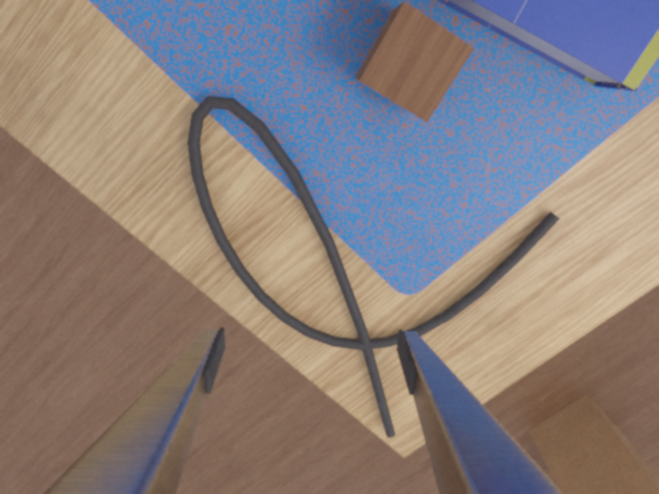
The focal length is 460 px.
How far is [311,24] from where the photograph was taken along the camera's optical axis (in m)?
0.215

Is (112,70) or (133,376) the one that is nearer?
(112,70)

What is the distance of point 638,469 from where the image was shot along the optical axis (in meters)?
1.149

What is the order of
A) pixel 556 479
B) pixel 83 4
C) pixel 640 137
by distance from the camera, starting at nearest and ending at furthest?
pixel 83 4 < pixel 640 137 < pixel 556 479

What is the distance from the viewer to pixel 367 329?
276 millimetres

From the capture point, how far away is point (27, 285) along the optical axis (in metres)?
1.243

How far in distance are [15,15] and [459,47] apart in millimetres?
204

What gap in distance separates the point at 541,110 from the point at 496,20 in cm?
5.3

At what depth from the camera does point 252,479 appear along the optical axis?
152.8 centimetres

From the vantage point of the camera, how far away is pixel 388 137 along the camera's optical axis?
0.236 metres

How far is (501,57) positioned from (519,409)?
1434mm

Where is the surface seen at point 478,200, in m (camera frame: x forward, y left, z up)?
(0.249, -0.081, 0.026)

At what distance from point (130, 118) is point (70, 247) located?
1131mm

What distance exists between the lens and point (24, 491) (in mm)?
1542

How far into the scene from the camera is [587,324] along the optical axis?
28.1 centimetres

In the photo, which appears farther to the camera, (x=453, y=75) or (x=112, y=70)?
(x=112, y=70)

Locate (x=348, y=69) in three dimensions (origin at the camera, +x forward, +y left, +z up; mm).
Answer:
(223, -9, 87)
